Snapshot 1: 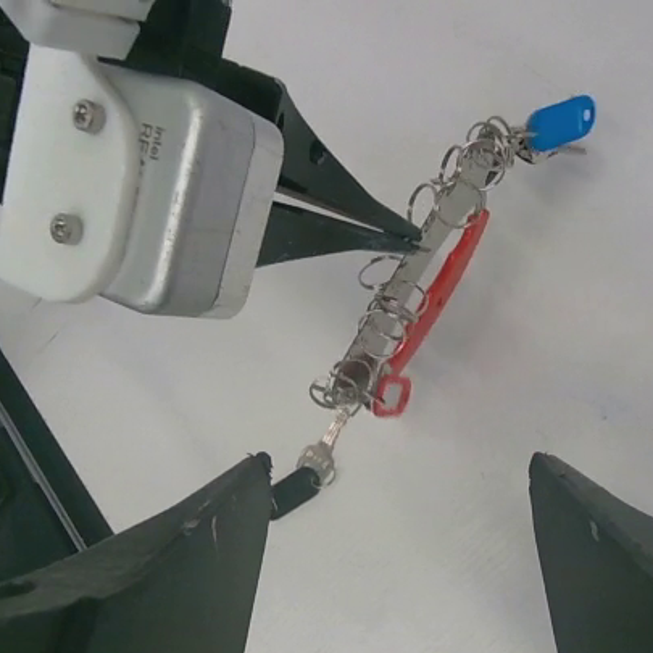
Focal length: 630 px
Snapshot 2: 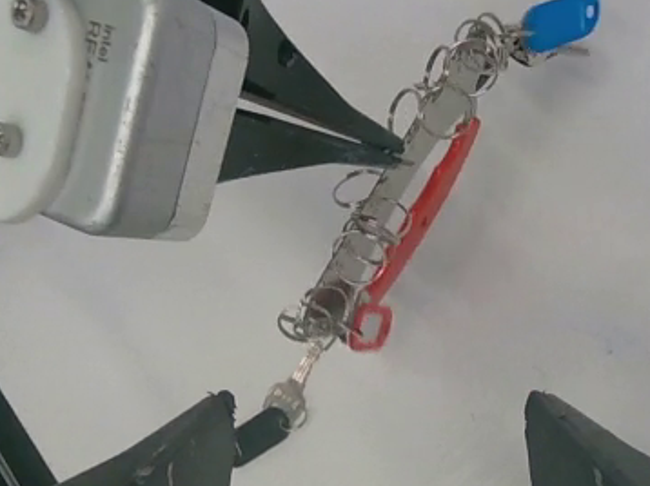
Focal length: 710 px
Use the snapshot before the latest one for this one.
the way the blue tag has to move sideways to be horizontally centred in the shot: left.
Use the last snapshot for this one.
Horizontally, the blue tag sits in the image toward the right.
